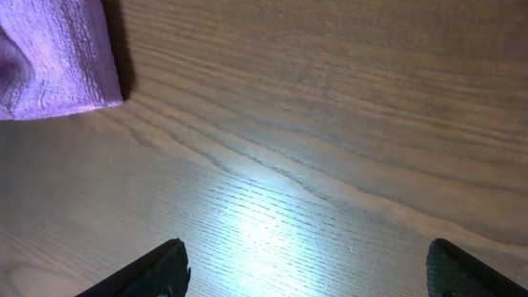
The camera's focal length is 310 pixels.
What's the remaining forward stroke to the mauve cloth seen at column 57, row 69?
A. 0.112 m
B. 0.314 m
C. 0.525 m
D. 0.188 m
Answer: D. 0.188 m
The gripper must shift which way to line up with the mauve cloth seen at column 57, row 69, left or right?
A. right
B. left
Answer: B. left
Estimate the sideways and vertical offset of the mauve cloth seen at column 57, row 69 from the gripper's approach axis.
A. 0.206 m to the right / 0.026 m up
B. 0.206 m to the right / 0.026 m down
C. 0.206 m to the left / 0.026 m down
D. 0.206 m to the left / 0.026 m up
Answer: D. 0.206 m to the left / 0.026 m up
